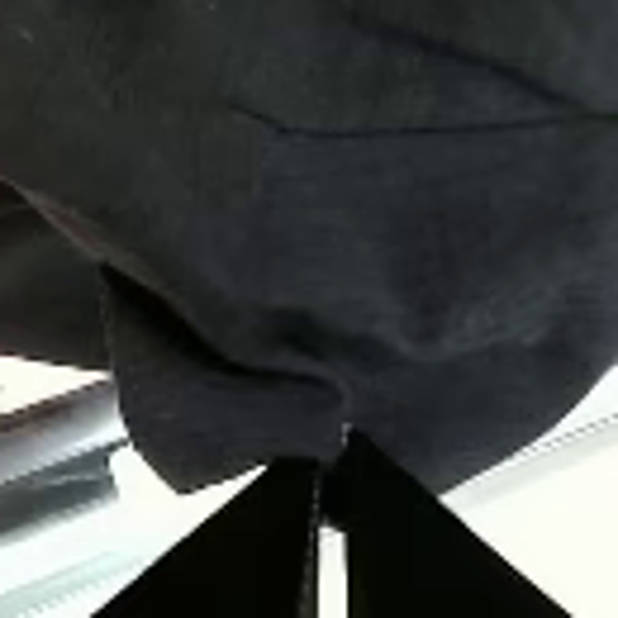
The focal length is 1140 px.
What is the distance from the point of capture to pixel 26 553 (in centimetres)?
27.9

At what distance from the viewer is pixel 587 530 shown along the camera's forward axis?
336 mm

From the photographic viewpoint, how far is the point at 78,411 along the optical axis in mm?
267

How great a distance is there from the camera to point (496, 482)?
1.038 feet

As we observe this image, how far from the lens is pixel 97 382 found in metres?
0.266

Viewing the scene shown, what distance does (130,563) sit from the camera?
0.286 meters

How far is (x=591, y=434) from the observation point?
0.322 m

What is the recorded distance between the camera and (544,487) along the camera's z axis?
32.4 cm
